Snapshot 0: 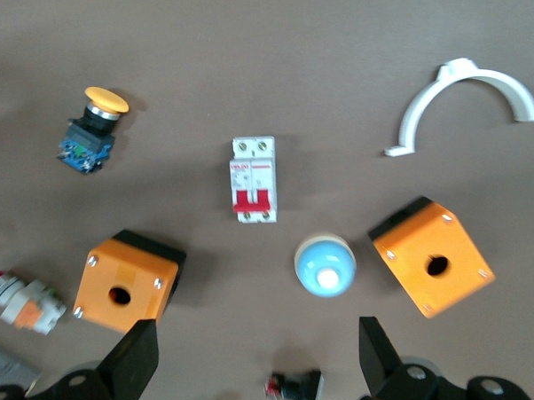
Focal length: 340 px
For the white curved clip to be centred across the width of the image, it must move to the left.
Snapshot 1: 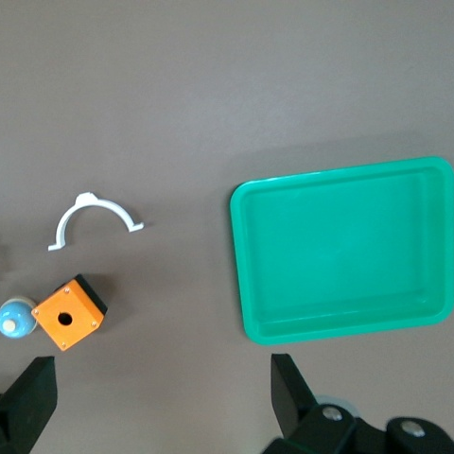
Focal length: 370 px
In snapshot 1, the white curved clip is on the left.
